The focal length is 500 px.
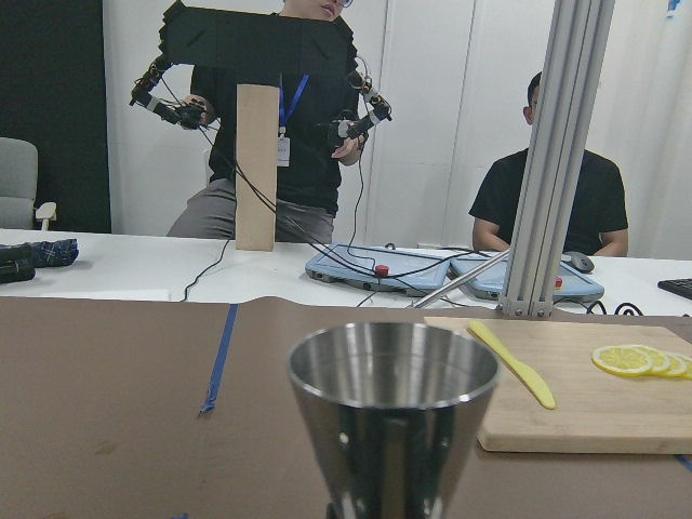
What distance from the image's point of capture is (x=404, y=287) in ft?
3.34

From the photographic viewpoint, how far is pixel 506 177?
5.920 feet

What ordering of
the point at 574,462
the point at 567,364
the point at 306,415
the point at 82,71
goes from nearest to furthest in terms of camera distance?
1. the point at 306,415
2. the point at 574,462
3. the point at 567,364
4. the point at 82,71

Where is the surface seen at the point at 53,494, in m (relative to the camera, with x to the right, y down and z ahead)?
(-0.196, 0.156, 0.335)

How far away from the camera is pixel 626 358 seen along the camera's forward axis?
0.54 meters

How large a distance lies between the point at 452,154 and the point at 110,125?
1.66 meters

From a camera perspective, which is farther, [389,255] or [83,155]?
[83,155]

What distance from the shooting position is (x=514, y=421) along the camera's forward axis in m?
0.43

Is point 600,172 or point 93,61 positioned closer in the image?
point 600,172

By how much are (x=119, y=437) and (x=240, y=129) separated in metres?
0.91

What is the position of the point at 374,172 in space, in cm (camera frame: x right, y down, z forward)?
(14.3, -46.0, 257.2)

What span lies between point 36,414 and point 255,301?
11.94 inches

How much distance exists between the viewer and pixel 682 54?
7.498 feet

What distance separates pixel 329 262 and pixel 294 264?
107 mm

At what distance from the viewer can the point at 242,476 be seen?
36.6 centimetres

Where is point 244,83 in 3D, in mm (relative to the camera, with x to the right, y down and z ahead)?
(-233, -409, 1151)

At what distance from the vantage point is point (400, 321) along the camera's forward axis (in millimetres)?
655

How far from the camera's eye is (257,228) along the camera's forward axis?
124.5 centimetres

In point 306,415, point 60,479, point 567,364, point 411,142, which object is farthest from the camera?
point 411,142

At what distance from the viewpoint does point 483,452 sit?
412 mm

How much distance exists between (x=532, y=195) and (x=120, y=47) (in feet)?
7.20

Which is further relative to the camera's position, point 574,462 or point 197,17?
point 197,17

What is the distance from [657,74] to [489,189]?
4.126 feet
